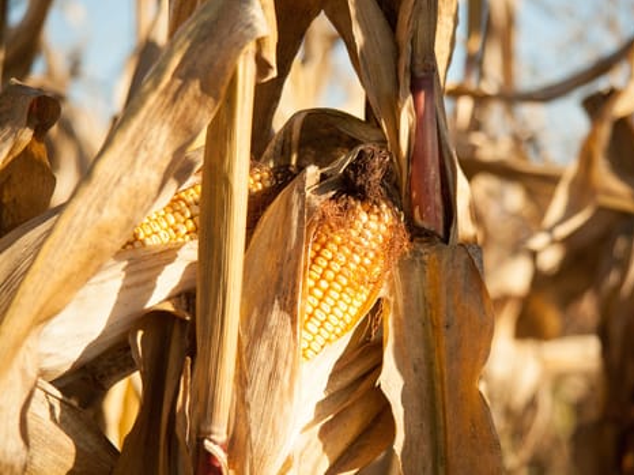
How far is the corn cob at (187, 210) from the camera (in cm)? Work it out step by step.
Edge pixels: (123, 248), (297, 172)
True size ≈ 10.5 cm
Size in the image = √((297 - 123)² + (248 - 172)²) = 190 px
Focal length ≈ 2190 px
Distance from the camera = focal length × true size / size in the image = 2190 × 10.5 / 190 = 121.0 cm
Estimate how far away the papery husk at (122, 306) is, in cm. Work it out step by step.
Edge pixels: (37, 355), (197, 242)
True size ≈ 10.6 cm
Size in the image = √((197 - 37)² + (355 - 242)²) = 196 px
Distance from the camera = focal length × true size / size in the image = 2190 × 10.6 / 196 = 118.4 cm
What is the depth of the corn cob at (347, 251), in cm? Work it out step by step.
Edge pixels: (370, 143), (342, 337)
True size ≈ 10.7 cm
Size in the image = √((370 - 342)² + (337 - 143)²) = 196 px
Distance from the camera = focal length × true size / size in the image = 2190 × 10.7 / 196 = 119.6 cm
